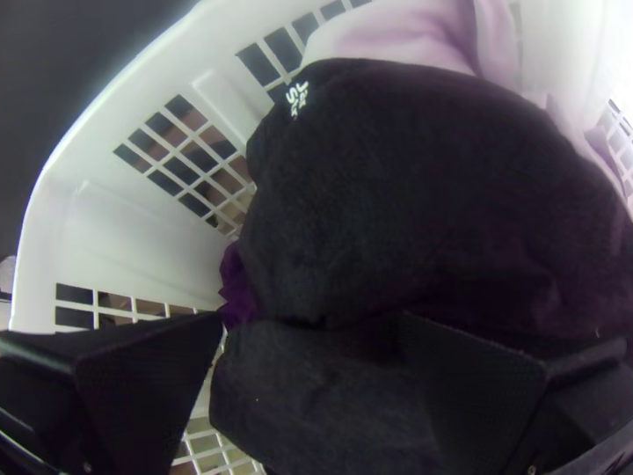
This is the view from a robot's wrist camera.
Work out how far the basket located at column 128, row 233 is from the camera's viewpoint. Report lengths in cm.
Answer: 24.8 cm
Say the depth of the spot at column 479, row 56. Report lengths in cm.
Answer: 15.8 cm
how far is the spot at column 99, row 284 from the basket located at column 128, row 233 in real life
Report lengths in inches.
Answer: 2.3 in
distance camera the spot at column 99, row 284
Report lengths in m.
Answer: 0.215 m
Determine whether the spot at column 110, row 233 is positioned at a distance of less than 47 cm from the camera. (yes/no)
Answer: Yes
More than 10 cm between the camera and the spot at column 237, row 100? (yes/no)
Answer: Yes
